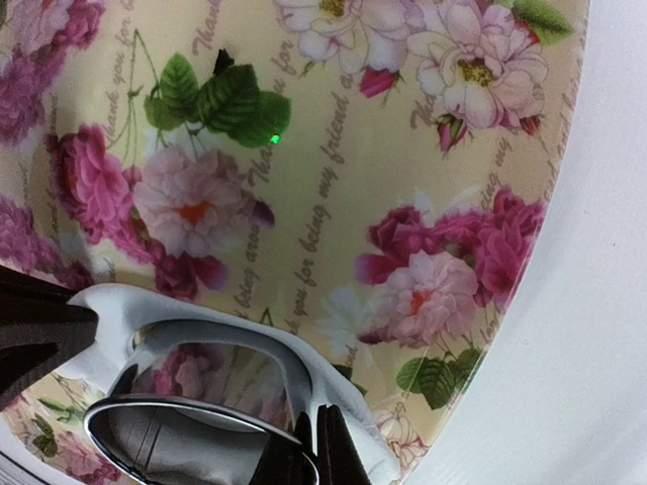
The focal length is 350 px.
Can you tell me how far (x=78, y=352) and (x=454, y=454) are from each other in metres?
0.156

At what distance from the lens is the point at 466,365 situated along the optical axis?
8.9 centimetres

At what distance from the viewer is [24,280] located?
0.077 meters

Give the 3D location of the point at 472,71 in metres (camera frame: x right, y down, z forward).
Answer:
(0.037, -0.041, 0.070)

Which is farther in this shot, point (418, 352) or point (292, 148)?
point (418, 352)

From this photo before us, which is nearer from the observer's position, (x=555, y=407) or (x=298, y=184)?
(x=298, y=184)

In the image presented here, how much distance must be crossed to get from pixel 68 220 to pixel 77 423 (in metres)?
0.121

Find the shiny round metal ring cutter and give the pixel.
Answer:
(202,404)

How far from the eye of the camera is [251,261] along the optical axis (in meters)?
0.092

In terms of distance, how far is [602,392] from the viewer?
0.368ft

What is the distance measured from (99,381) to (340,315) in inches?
3.78

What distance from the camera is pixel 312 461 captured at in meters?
0.071

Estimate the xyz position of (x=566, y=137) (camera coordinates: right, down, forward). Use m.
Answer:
(0.065, -0.028, 0.072)

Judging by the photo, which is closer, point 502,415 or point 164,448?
point 164,448

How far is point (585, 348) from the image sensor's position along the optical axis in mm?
102

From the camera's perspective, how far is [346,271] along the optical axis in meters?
0.092

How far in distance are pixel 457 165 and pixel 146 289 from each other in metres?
0.093

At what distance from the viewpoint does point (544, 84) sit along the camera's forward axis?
0.225 ft
